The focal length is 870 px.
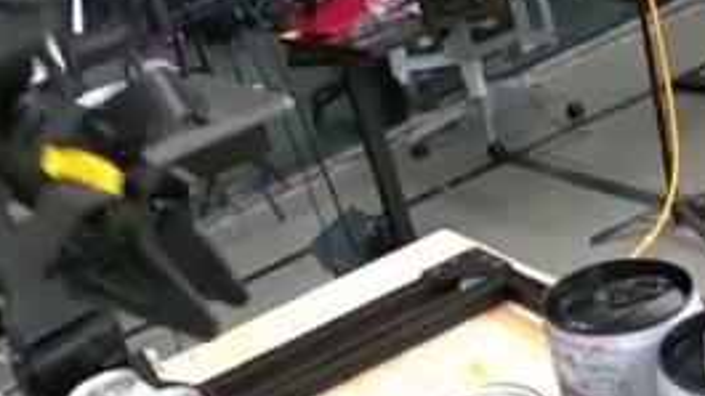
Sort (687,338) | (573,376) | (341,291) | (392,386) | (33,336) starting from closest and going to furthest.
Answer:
1. (687,338)
2. (573,376)
3. (33,336)
4. (392,386)
5. (341,291)

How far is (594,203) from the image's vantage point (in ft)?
9.657

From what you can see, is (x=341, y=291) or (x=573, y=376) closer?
(x=573, y=376)

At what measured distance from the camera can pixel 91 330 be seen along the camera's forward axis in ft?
2.061

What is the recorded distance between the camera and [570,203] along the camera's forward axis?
2991 mm

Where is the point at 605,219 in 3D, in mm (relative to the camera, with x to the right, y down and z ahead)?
(755, 76, 2814)

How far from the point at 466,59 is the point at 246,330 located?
2915 millimetres

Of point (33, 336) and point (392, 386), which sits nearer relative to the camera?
point (33, 336)

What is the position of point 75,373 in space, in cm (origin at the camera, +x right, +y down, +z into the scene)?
(-20.9, 13.2, 62.0)

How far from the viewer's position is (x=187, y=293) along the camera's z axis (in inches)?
16.86

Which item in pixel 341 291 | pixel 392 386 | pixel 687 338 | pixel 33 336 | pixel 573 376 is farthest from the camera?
pixel 341 291

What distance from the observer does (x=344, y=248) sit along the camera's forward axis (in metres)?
3.155

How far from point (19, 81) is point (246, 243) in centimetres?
312.0

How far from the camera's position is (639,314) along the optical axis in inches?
13.22

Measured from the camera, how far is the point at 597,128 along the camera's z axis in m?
3.574

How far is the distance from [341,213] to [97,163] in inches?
114.52

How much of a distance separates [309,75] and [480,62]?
0.703m

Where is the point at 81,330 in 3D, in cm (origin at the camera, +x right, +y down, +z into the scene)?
(-20.6, 10.0, 62.6)

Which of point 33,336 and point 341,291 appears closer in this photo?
point 33,336

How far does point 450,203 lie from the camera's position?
10.857ft

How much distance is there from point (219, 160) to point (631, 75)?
10.116ft

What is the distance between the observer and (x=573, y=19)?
13.525 ft

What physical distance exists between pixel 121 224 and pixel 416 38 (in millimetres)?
2301
